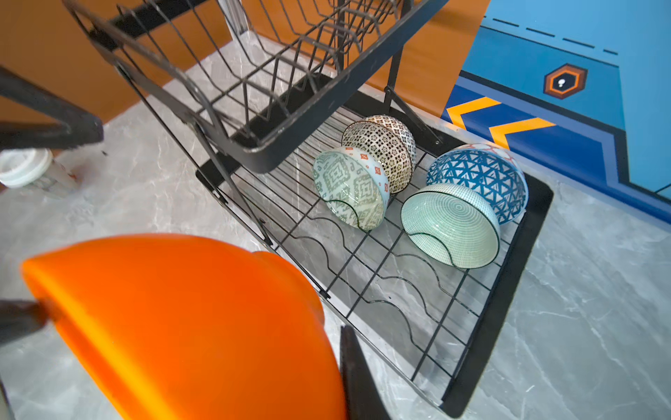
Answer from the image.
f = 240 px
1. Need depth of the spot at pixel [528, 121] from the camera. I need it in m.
0.390 m
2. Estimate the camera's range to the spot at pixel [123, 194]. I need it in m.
0.424 m
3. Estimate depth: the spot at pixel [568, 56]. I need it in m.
0.311 m
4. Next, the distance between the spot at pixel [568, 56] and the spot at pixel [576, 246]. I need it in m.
0.242 m
